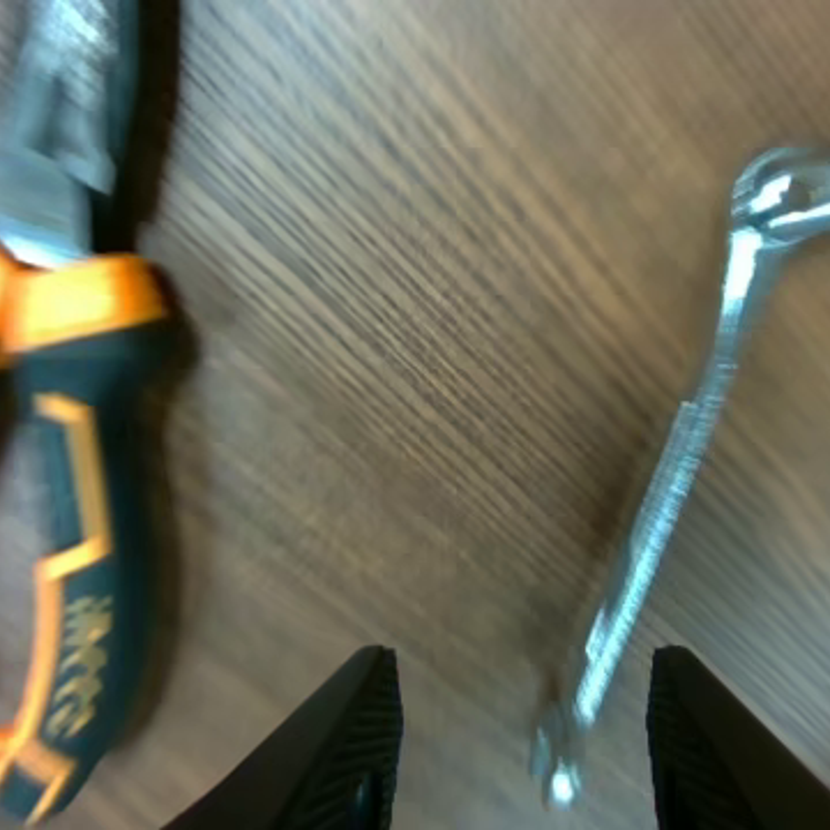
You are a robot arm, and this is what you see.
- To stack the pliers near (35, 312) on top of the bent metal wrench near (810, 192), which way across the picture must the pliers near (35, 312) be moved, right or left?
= right
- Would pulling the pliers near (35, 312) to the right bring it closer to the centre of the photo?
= yes
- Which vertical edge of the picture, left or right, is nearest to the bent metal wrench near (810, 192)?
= right
